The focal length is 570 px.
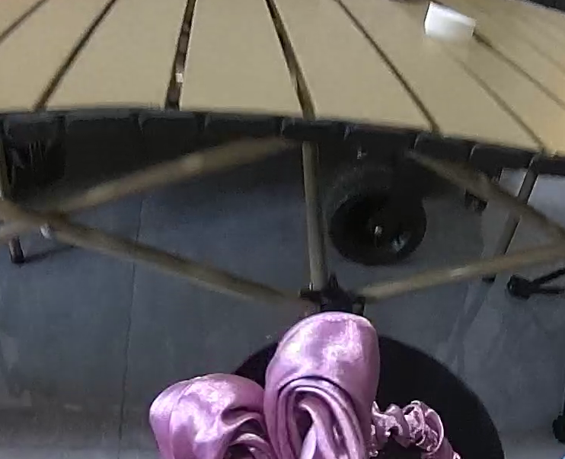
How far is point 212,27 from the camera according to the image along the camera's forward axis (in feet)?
1.149

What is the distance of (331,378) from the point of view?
12.0 cm

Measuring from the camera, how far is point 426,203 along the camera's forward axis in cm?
116.9

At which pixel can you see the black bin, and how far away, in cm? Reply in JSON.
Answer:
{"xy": [469, 433], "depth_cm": 41.0}

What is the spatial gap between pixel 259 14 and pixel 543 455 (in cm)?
66.7

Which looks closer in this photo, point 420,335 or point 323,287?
point 323,287

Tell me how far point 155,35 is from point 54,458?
1.694ft

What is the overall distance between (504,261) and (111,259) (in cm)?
66.8

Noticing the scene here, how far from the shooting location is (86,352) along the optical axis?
2.442 ft

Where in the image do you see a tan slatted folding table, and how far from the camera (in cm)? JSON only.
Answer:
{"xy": [202, 30], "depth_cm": 34.2}

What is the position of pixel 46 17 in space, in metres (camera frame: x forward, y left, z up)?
(0.361, 0.163, 0.157)

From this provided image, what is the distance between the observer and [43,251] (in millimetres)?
909

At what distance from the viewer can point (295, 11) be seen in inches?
16.18

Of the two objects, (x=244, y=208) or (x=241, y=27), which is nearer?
(x=241, y=27)

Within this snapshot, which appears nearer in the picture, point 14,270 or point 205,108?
point 205,108

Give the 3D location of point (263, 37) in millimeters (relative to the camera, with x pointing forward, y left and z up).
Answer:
(339, 11, 120)

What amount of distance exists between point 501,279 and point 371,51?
2.512 ft

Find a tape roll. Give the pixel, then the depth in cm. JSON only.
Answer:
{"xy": [450, 20], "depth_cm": 41.7}

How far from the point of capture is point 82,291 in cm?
84.0

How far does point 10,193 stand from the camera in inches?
31.82
